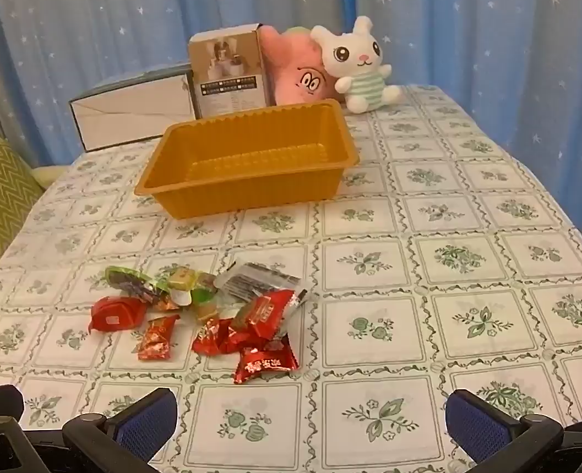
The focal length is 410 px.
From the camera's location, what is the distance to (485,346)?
0.308 m

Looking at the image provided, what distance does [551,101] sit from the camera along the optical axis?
0.829 meters

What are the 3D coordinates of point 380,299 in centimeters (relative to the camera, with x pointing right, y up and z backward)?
(8.3, -5.8, -36.9)

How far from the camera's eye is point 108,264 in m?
0.476

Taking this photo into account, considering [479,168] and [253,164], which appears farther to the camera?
[253,164]

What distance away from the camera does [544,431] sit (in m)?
0.069

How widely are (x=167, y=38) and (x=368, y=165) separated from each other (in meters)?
0.790

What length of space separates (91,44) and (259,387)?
1236 millimetres

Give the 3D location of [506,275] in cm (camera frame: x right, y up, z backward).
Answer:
(21.5, -3.3, -37.0)

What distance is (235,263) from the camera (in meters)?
0.411

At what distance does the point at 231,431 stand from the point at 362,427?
0.098 m

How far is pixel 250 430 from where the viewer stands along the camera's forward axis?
10.97 inches

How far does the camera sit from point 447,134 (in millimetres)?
645

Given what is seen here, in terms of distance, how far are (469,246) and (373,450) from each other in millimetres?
253

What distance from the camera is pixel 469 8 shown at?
0.801 meters

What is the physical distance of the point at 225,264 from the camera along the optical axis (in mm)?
445

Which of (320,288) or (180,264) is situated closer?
(320,288)

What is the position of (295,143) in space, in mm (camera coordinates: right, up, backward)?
(6, 148, -645)

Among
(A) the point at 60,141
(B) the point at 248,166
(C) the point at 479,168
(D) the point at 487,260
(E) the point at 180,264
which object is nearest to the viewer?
(D) the point at 487,260

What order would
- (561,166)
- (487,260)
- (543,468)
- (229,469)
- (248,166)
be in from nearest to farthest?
(543,468) < (229,469) < (487,260) < (248,166) < (561,166)

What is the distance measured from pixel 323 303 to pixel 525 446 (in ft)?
1.023

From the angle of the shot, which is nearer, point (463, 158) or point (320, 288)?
point (320, 288)

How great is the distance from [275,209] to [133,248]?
0.187 m
